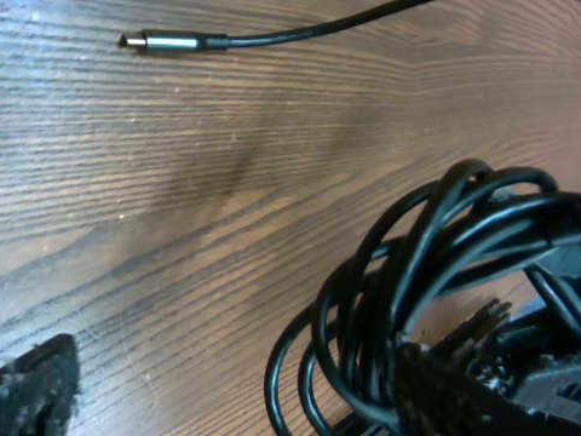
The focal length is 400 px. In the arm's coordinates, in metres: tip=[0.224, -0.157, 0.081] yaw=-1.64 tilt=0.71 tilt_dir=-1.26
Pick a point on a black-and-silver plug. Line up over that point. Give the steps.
Black-and-silver plug: pixel (151, 40)
Going straight down, the gripper lands at: (100, 259)
Error right in the picture ≈ 0.026 m
Error up in the picture ≈ 0.091 m
Picture right, in the arm's axes = (cos(yaw), sin(yaw)) = (cos(-1.64), sin(-1.64)) = (-0.069, -0.998)
Picture up, in the arm's axes = (-sin(yaw), cos(yaw)) = (0.998, -0.069)
Move = error right * picture right + error up * picture up = 0.026 * (-0.069, -0.998) + 0.091 * (0.998, -0.069) = (0.089, -0.032) m
New position = tip + move = (0.224, -0.157) + (0.089, -0.032) = (0.313, -0.189) m
Length of the move = sqrt(0.089^2 + (-0.032)^2) = 0.095 m
Lined up to begin with (within 0.02 m)? 0.095 >= 0.02, so no
